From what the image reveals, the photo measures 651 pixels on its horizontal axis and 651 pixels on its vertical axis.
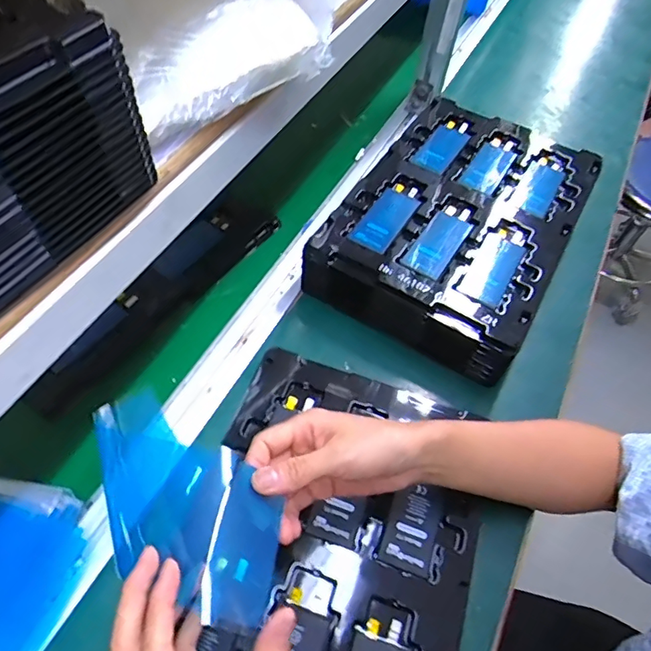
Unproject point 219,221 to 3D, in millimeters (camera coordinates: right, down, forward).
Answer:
(-129, -127, 625)

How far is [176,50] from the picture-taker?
33.7 cm

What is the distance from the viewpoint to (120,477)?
1.270 feet

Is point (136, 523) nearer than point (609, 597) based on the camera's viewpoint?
Yes

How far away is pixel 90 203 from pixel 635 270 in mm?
1487

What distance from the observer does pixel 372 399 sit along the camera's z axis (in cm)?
48.5

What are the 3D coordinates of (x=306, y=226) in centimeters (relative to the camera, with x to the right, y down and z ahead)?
(-2.3, -12.0, 62.5)

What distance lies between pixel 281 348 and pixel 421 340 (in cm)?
14.2

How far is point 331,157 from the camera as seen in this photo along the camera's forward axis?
2.517ft

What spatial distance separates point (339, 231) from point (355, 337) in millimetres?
112

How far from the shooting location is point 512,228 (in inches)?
21.46

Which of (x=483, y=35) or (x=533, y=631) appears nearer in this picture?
(x=533, y=631)

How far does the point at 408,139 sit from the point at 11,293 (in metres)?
0.496

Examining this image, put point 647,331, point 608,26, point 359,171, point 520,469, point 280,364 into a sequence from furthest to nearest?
point 647,331 > point 608,26 > point 359,171 > point 280,364 > point 520,469

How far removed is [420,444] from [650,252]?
4.636 feet

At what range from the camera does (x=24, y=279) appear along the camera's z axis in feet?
0.891

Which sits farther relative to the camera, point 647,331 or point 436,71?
point 647,331

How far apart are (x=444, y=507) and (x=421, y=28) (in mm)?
618

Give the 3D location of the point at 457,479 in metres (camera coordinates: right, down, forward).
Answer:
(0.104, 0.122, 0.404)

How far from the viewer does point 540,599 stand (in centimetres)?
59.4

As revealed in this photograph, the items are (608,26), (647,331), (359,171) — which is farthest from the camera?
(647,331)

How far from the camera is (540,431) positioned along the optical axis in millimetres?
428

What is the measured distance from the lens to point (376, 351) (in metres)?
0.534
